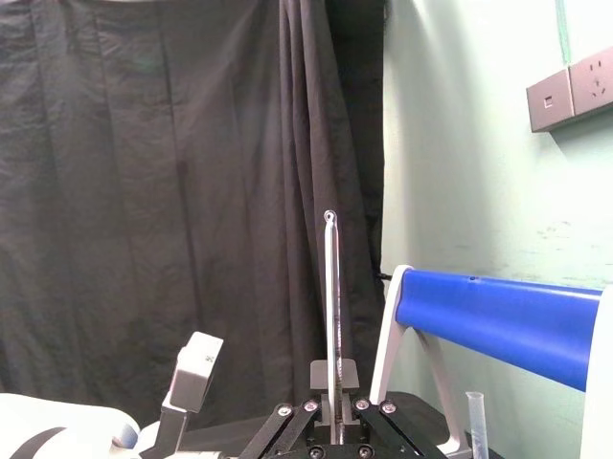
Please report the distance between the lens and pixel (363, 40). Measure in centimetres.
119.9
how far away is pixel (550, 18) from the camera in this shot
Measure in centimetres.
67.9
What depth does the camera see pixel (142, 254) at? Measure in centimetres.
115.0
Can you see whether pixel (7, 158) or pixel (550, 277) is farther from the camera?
pixel (7, 158)
